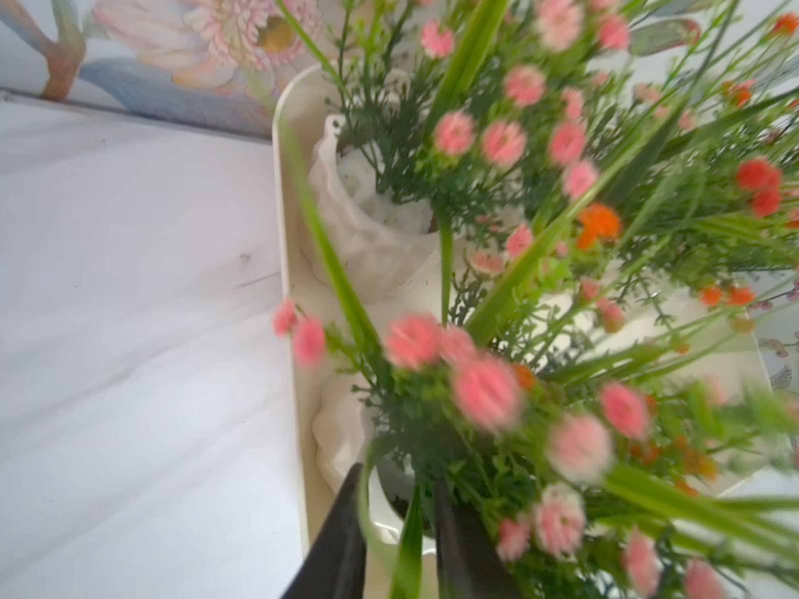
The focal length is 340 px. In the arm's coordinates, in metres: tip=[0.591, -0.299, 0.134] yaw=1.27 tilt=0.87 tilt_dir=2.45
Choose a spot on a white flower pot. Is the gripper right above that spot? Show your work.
White flower pot: at (383, 254)
Going straight down, the gripper lands at: (404, 482)
Error right in the picture ≈ 0.008 m (measured parallel to the ground, though from here the point appears left of the landing spot)
Error up in the picture ≈ 0.084 m
Picture right, in the arm's axes = (cos(yaw), sin(yaw)) = (cos(1.27), sin(1.27)) = (0.296, 0.955)
Picture up, in the arm's axes = (-sin(yaw), cos(yaw)) = (-0.955, 0.296)
Move = error right × picture right + error up × picture up = 0.008 × (0.296, 0.955) + 0.084 × (-0.955, 0.296) = (-0.078, 0.033) m
Goal = tip + move = (0.591, -0.299) + (-0.078, 0.033) = (0.513, -0.266) m
Distance to move = √((-0.078)² + 0.033²) = 0.085 m
Lined up (within 0.02 m)? 0.085 ≥ 0.02, so no
